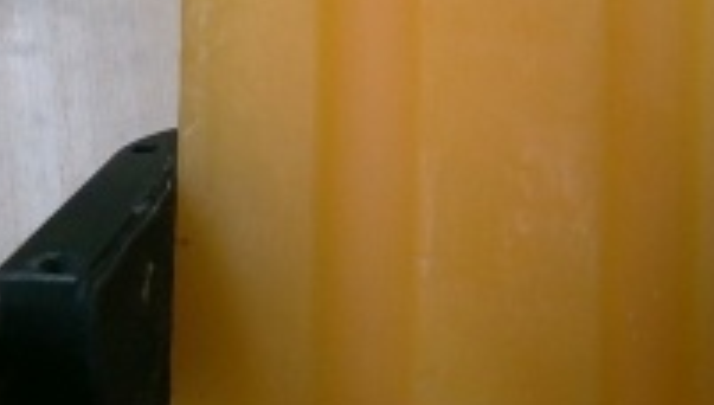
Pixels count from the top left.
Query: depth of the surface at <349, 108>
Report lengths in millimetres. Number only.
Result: 79
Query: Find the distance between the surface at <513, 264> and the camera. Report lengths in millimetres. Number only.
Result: 77
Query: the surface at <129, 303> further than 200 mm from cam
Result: Nope
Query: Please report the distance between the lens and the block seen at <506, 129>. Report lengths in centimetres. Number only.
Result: 8
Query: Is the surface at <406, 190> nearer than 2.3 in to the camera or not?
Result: Nope
